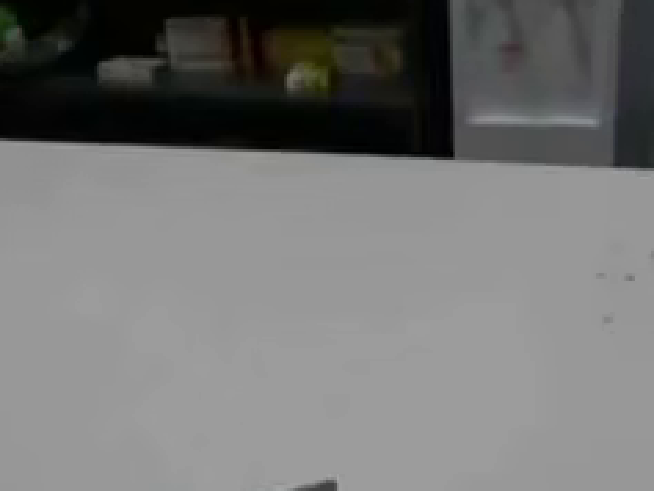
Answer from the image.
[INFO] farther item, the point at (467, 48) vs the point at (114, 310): The point at (467, 48).
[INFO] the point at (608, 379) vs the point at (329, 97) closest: The point at (608, 379).
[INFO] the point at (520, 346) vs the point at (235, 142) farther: The point at (235, 142).
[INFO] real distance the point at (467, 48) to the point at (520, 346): 123.0 centimetres.
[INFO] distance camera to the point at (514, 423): 39.3 centimetres.
